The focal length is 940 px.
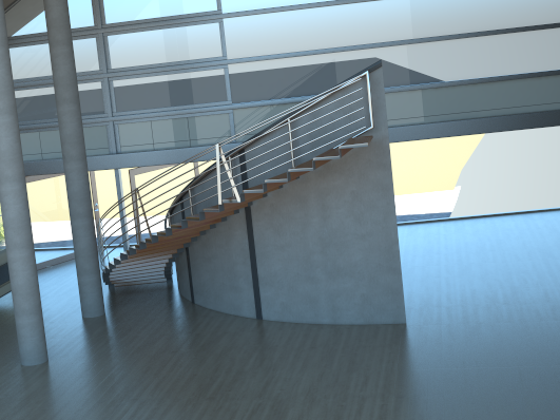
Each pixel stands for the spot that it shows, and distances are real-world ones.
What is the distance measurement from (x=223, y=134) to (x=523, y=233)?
19.8ft

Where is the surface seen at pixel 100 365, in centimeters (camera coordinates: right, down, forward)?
(-240, 208, 1253)

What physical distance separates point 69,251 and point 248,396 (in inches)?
395

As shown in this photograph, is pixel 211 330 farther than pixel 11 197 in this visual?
Yes

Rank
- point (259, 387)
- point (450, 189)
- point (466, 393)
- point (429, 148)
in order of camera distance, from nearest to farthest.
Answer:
1. point (466, 393)
2. point (259, 387)
3. point (450, 189)
4. point (429, 148)

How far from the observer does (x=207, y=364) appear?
1219cm

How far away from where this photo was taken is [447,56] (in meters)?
18.1

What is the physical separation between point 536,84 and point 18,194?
10.4m

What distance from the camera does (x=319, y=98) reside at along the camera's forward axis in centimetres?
1159

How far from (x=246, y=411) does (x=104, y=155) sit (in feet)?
30.1

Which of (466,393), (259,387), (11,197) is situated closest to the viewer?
(466,393)

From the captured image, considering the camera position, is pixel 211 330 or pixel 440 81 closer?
pixel 211 330

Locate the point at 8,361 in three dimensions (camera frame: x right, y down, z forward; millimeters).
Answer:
(-3813, 2133, 13079)

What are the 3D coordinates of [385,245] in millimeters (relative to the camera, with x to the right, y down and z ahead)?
(1437, 476, 13069)

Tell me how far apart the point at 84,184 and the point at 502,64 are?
8.43m

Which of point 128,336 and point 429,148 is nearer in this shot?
point 128,336

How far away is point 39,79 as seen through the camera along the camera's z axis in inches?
738

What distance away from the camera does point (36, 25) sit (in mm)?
18565

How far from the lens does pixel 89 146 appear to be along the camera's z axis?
18793 millimetres

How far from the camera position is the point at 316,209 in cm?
1323

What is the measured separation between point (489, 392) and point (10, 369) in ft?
20.8

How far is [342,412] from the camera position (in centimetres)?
1023

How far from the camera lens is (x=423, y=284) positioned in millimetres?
15241
